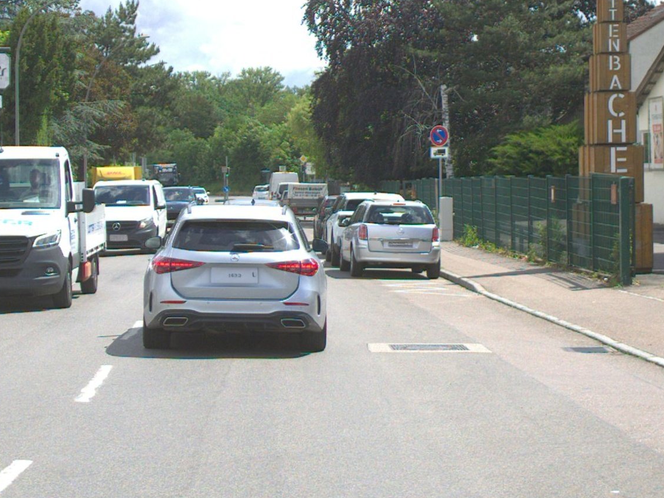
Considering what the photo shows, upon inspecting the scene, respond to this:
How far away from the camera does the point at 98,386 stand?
16254 millimetres

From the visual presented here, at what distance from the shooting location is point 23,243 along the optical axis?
26901 mm

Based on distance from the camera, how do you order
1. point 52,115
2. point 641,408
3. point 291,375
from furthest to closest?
point 52,115 > point 291,375 > point 641,408

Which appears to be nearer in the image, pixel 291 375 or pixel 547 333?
pixel 291 375

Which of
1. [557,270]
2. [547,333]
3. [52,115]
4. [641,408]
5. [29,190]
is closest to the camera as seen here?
[641,408]

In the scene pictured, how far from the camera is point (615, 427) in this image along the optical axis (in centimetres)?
1381

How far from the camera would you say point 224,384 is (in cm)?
1646

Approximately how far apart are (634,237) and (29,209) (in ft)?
34.6

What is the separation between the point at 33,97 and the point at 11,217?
5170 centimetres

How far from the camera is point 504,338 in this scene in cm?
2251

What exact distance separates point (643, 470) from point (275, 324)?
7.37 meters

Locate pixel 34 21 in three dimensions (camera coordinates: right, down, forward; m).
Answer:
(-11.67, -8.85, 78.37)

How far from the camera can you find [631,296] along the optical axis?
3012cm

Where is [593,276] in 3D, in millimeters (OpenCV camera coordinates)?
(4575, 483, 35341)

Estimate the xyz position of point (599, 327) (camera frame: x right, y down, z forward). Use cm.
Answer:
(323, 94, 2436)

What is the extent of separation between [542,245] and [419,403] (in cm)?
2822

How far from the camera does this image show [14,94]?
217ft

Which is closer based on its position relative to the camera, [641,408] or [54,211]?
[641,408]

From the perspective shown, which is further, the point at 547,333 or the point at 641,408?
the point at 547,333

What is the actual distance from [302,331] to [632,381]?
3.06 metres

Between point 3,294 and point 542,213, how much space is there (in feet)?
59.9

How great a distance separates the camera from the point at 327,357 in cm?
1944

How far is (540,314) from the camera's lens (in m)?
27.4
